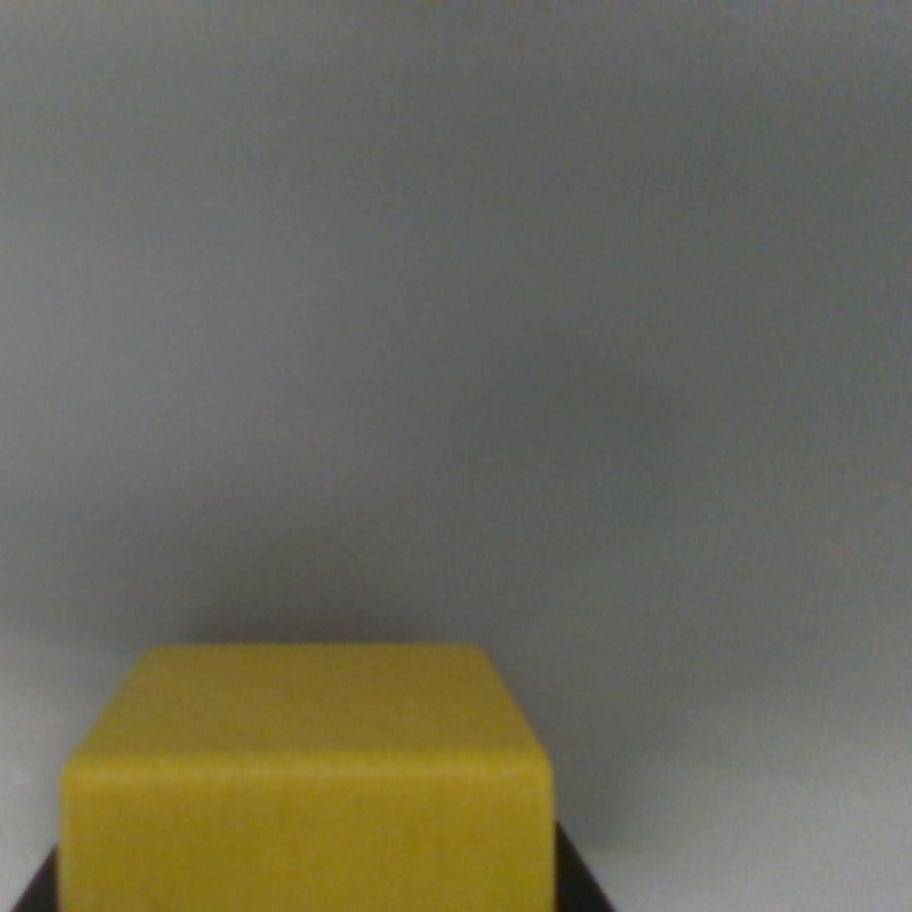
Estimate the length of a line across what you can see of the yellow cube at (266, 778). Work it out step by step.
Actual size ~ 4.3 cm
Opposite edges: (63, 778), (550, 778)
Size in pixels = 550 - 63 = 487 px
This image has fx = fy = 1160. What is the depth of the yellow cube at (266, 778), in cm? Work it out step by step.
Distance = focal length * actual size / size in pixels = 1160 * 4.3 / 487 = 10.2 cm
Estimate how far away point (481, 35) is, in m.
0.14
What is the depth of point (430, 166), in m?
0.14
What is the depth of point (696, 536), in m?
0.15
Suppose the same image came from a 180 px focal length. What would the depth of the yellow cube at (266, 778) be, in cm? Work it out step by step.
Distance = focal length * actual size / size in pixels = 180 * 4.3 / 487 = 1.6 cm
